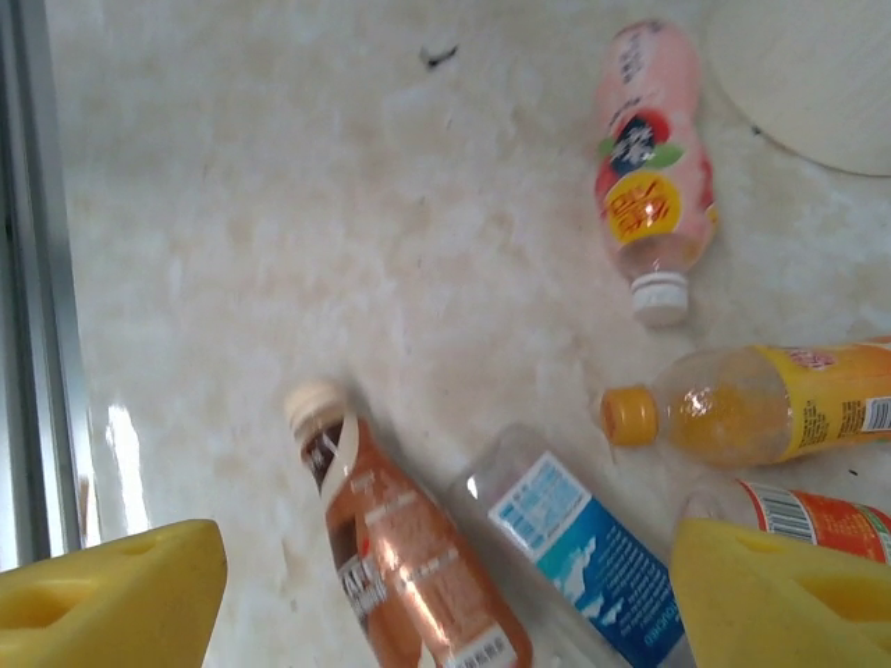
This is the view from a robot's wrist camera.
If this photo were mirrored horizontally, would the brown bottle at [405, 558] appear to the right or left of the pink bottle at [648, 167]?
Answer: right
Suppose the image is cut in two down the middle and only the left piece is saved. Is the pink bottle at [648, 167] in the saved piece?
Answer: no
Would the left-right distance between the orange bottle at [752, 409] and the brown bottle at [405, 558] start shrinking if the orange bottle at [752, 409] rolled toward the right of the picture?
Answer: no
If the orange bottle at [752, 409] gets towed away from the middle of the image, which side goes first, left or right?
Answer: right
